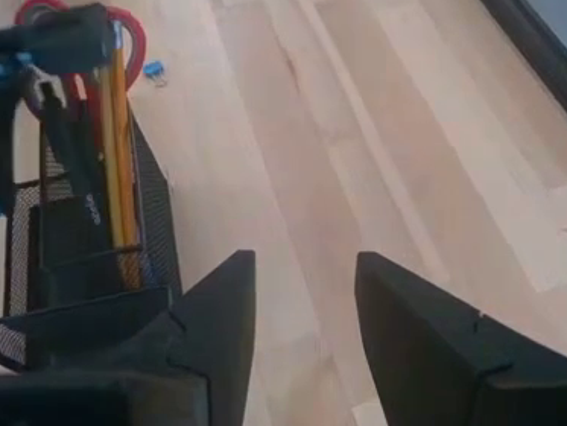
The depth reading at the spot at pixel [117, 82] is 10.5in.
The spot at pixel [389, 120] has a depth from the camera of 15.6in.
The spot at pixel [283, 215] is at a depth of 14.2in.
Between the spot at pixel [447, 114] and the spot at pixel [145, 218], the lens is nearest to the spot at pixel [145, 218].
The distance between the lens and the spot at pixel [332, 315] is 12.8in.
